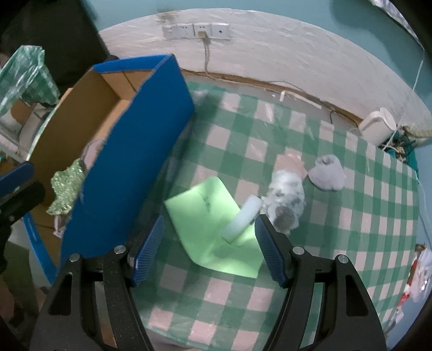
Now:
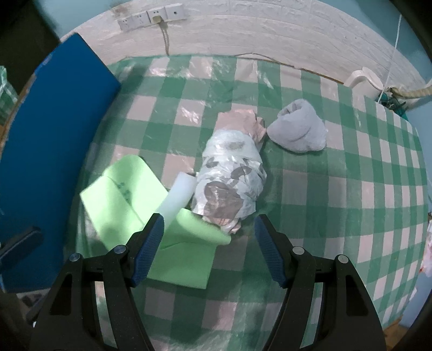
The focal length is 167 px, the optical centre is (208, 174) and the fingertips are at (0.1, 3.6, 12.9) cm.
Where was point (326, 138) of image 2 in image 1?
[344, 182]
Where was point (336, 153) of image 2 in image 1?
[348, 191]
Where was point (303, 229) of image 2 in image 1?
[320, 241]
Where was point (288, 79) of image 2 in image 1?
[324, 132]
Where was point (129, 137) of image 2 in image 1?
[209, 160]
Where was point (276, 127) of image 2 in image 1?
[315, 172]
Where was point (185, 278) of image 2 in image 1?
[242, 270]
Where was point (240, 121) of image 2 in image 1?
[293, 165]
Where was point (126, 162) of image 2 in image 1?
[211, 181]
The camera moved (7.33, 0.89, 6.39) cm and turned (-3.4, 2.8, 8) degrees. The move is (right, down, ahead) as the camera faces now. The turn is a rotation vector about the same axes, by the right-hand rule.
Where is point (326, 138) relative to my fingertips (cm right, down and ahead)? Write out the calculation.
Match in image 1: (344, 182)
Lens distortion: too large to triangulate
Estimated depth ≈ 16.0 cm
Right of the camera ≈ 14.1 cm
Down from the camera ≈ -4.3 cm
Offset = (right, down, depth) - fingertips = (14.1, -4.3, 16.0) - (0.1, 3.6, 12.9) = (14.0, -7.9, 3.1) cm
Between the fingers? no
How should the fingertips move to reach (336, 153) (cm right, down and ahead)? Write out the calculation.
Match in image 1: (348, 191)
Lens distortion: too large to triangulate
Estimated depth ≈ 15.6 cm
Right of the camera ≈ 15.3 cm
Down from the camera ≈ -2.5 cm
Offset = (right, down, depth) - fingertips = (15.3, -2.5, 15.6) - (0.1, 3.6, 12.9) = (15.2, -6.1, 2.7) cm
Between the fingers? no
